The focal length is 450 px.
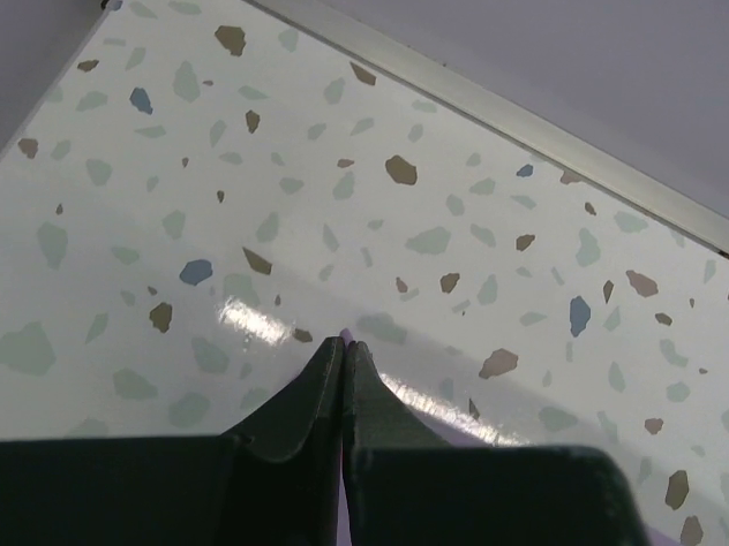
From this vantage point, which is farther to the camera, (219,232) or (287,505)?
(219,232)

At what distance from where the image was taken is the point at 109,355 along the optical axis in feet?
0.686

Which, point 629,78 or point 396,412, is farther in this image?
point 629,78

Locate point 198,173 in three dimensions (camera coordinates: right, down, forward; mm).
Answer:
(-84, -51, 229)

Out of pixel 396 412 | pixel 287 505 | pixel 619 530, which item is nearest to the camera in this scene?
pixel 619 530

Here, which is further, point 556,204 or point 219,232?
point 556,204

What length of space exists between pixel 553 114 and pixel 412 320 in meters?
0.149

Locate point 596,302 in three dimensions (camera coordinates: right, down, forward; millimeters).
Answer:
(127, 16, 242)

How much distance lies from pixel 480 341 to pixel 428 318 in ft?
0.097

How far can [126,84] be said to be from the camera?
0.762 ft

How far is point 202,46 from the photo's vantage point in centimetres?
24.1

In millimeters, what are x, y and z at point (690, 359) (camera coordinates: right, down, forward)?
(180, 48, 243)

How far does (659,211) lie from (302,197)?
0.677ft

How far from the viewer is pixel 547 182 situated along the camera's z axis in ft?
0.823

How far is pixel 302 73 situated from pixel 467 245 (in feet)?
0.425

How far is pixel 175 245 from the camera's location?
0.726 feet

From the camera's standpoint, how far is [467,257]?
9.36 inches

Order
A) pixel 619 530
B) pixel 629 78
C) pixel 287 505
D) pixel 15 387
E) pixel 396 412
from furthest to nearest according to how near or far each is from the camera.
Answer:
pixel 629 78 > pixel 15 387 > pixel 396 412 > pixel 287 505 > pixel 619 530

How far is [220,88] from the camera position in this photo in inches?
9.36

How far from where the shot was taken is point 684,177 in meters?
0.256

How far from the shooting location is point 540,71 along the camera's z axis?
244mm

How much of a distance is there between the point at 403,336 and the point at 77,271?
16.0cm

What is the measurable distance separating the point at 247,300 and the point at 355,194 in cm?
7.8
